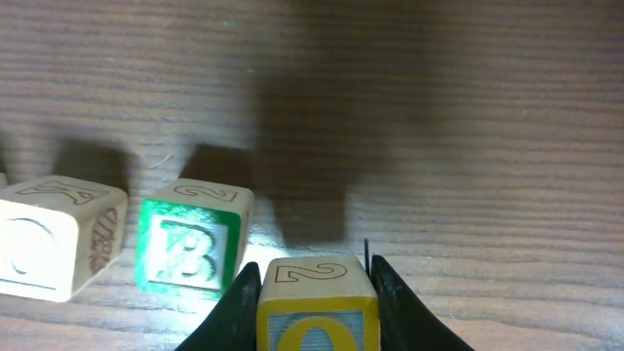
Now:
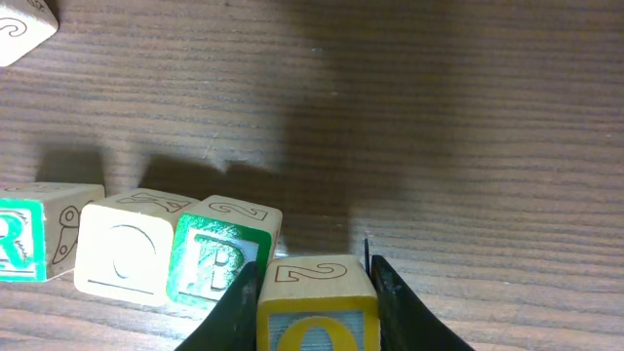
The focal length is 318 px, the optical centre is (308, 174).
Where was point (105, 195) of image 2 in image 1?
[8, 185]
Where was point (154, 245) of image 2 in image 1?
[56, 238]
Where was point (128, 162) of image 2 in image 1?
[33, 148]
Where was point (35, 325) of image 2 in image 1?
out of view
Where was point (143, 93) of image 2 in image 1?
[44, 72]
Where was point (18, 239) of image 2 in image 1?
out of view
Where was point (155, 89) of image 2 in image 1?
[58, 67]
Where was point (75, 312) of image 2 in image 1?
out of view
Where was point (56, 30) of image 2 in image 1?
out of view
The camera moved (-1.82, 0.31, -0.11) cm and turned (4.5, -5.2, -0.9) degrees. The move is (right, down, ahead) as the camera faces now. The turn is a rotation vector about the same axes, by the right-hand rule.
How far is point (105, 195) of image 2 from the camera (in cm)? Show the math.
In image 1: (8, 185)
Lens distortion: small
Without the rotation = (8, 185) rotated by (-4.5, 5.2, 0.9) degrees = (57, 204)
Parallax in x = 57 - 105 = -48 px
Pixels from centre = 57 - 308 = -251 px
Depth = (focal length * move right - pixels from centre * move ahead) / parallax = (318 * (-1.82) - (-251) * (-0.11)) / (-48) = (-578.76 - 27.61) / (-48) = -606.37 / (-48) = 12.6 cm
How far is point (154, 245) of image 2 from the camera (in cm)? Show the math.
In image 1: (56, 238)
Lens distortion: small
Without the rotation = (56, 238) rotated by (-4.5, 5.2, 0.9) degrees = (95, 256)
Parallax in x = 95 - 154 = -59 px
Pixels from centre = 95 - 308 = -213 px
Depth = (focal length * move right - pixels from centre * move ahead) / parallax = (318 * (-1.82) - (-213) * (-0.11)) / (-59) = (-578.76 - 23.43) / (-59) = -602.19 / (-59) = 10.2 cm
